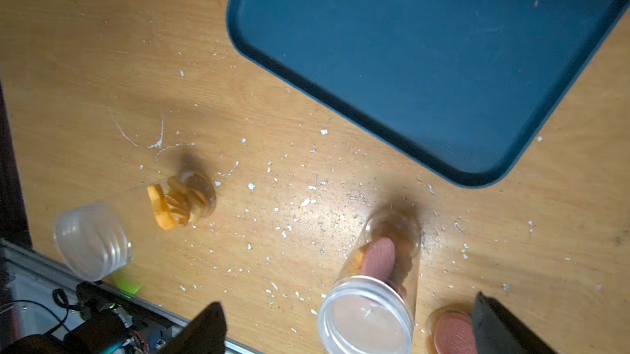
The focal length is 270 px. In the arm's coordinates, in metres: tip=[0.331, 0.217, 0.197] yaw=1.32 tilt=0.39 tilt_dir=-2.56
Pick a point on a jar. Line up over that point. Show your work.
Jar: at (367, 311)
Going straight down, the gripper lands at: (403, 175)
Error right in the image ≈ -0.008 m
Error up in the image ≈ -0.060 m
Image right, in the arm's axes = (cos(yaw), sin(yaw)) = (cos(1.32), sin(1.32)) = (0.248, 0.969)
Image up, in the arm's axes = (-sin(yaw), cos(yaw)) = (-0.969, 0.248)
Move = error right · image right + error up · image up = -0.008 · (0.248, 0.969) + (-0.060) · (-0.969, 0.248) = (0.056, -0.023) m
Target = tip + move = (0.331, 0.217) + (0.056, -0.023) = (0.387, 0.194) m
Distance to move = √(0.056² + (-0.023)²) = 0.061 m
Lined up already (within 0.02 m)? 0.061 ≥ 0.02, so no
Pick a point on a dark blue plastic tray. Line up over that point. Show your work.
Dark blue plastic tray: at (440, 26)
Going straight down, the gripper lands at: (403, 175)
Error right in the image ≈ 0.026 m
Error up in the image ≈ 0.127 m
Image right, in the arm's axes = (cos(yaw), sin(yaw)) = (cos(1.32), sin(1.32)) = (0.248, 0.969)
Image up, in the arm's axes = (-sin(yaw), cos(yaw)) = (-0.969, 0.248)
Move = error right · image right + error up · image up = 0.026 · (0.248, 0.969) + 0.127 · (-0.969, 0.248) = (-0.117, 0.057) m
Target = tip + move = (0.331, 0.217) + (-0.117, 0.057) = (0.214, 0.274) m
Distance to move = √((-0.117)² + 0.057²) = 0.130 m
Lined up already (within 0.02 m)? 0.130 ≥ 0.02, so no
